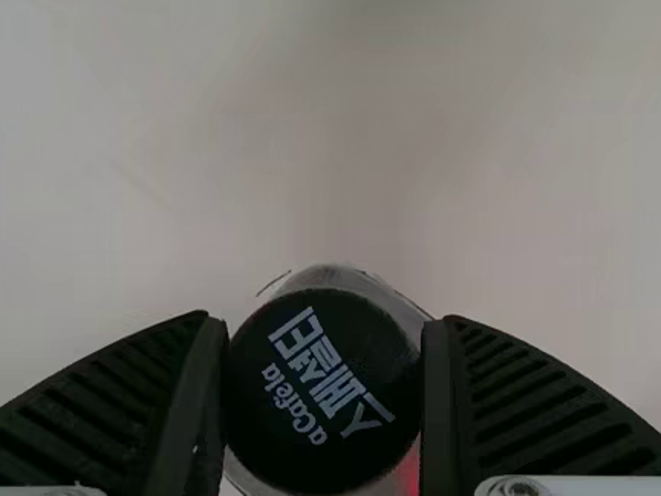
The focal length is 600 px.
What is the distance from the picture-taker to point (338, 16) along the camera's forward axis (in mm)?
362

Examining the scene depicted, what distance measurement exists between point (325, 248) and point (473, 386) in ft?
0.72

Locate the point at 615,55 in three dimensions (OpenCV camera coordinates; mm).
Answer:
(167, -112, 343)

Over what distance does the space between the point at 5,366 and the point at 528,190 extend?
0.936 feet

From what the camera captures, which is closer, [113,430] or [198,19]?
[113,430]

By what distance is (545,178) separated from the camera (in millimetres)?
321

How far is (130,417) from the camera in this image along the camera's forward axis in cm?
9.3

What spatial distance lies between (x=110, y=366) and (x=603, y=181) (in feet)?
0.95

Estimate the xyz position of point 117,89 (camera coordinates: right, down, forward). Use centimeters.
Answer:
(-12.2, -9.1, 35.4)

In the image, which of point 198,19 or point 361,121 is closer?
point 361,121

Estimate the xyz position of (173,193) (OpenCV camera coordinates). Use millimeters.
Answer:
(-84, -29, 330)

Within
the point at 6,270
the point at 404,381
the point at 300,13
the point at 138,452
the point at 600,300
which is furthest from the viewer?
the point at 300,13

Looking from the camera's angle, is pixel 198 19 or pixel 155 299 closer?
pixel 155 299

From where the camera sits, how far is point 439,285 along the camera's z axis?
0.30 m

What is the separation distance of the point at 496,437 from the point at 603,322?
0.24m

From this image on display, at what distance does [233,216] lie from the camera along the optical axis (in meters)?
0.32

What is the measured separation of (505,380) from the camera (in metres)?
0.10

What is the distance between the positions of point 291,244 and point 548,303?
13.6 cm

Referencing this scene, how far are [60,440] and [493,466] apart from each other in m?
0.06

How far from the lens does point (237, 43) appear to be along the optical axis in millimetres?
360

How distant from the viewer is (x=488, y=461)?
0.08 m

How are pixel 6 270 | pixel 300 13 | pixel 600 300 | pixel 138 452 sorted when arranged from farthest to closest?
pixel 300 13, pixel 6 270, pixel 600 300, pixel 138 452

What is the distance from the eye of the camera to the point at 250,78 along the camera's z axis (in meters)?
0.35
